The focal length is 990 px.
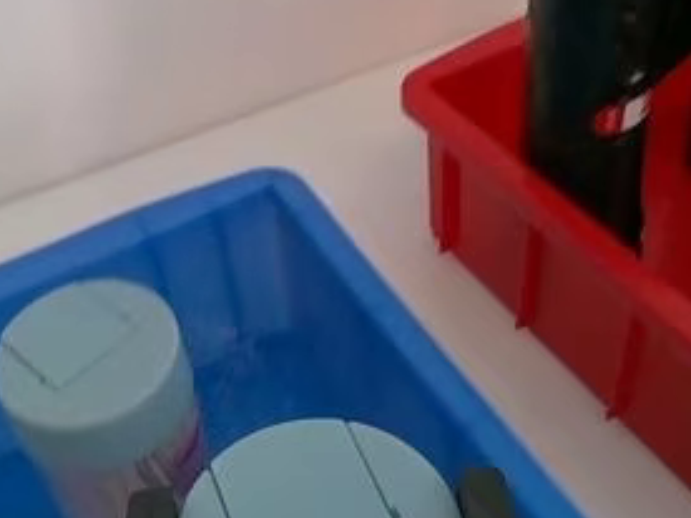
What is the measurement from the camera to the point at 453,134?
0.333 metres

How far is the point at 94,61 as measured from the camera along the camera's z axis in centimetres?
39.3

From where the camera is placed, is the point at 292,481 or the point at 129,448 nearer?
the point at 292,481

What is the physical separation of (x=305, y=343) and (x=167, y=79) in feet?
0.463

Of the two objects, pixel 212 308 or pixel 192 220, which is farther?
pixel 212 308

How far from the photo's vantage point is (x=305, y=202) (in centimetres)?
30.8

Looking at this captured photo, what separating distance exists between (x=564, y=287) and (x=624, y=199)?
0.111 feet

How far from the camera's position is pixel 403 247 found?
394 millimetres

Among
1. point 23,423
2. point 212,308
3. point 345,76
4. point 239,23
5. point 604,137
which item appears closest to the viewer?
point 23,423

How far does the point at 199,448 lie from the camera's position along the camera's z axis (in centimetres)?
27.7

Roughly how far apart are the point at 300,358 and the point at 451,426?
0.105 m

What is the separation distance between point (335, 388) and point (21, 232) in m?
0.162

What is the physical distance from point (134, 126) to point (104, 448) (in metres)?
0.213

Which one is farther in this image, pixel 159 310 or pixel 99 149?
pixel 99 149

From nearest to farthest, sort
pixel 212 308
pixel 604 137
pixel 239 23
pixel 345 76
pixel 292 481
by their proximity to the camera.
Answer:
pixel 292 481
pixel 604 137
pixel 212 308
pixel 239 23
pixel 345 76

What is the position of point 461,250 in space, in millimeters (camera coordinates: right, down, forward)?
(43, -4, 382)

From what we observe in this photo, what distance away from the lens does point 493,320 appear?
366mm

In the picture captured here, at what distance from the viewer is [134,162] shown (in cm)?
43.6

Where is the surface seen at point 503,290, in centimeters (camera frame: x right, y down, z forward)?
(5.7, 1.1, 36.4)

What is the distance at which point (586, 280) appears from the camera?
31.1cm

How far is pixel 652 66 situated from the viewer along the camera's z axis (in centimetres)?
28.6

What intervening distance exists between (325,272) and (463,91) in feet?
0.332

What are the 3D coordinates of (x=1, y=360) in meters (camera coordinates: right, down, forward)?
(-0.088, 0.026, 0.251)
